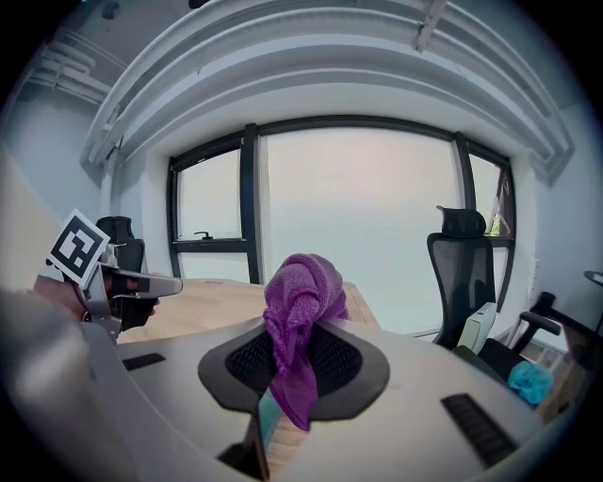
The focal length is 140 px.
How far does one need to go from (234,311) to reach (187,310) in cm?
17.4

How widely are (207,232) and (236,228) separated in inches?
11.56

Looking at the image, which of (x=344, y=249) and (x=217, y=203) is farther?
(x=217, y=203)

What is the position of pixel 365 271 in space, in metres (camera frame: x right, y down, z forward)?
(0.467, 0.183, 0.935)

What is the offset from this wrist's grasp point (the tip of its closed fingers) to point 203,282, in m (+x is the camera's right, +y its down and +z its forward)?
(-0.488, 0.143, 0.549)

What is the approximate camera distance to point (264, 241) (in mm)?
1041

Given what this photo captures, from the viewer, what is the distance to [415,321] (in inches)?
35.53

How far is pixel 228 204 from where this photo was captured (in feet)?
3.42

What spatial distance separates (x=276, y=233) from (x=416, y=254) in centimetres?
102.9

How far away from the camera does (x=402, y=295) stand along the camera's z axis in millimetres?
903

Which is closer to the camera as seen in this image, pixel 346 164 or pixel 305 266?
pixel 305 266

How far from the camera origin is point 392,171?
0.82 metres

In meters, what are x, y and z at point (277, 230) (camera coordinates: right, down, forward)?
(-0.147, -0.109, 1.013)

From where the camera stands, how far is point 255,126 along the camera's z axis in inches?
33.20

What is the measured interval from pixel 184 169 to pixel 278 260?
127.5 centimetres

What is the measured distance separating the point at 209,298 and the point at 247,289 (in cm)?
16.0

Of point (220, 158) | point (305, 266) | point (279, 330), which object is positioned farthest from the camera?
point (220, 158)

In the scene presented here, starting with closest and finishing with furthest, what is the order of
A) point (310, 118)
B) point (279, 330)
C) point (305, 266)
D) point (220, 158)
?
point (279, 330) < point (305, 266) < point (310, 118) < point (220, 158)

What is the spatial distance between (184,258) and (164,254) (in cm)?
20.0

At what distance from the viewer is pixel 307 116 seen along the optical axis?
797 millimetres

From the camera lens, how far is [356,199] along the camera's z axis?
887 millimetres

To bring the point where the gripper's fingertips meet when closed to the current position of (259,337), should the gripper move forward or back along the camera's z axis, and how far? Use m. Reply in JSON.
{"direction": "back", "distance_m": 0.038}

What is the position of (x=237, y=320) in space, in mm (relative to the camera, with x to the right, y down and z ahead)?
(-173, 216, 367)

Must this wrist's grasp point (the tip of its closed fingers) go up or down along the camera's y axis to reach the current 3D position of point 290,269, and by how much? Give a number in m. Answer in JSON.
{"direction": "up", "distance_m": 0.036}

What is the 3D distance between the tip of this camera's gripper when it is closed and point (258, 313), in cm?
35.3

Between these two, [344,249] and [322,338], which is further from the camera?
[344,249]

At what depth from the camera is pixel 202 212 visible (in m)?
1.10
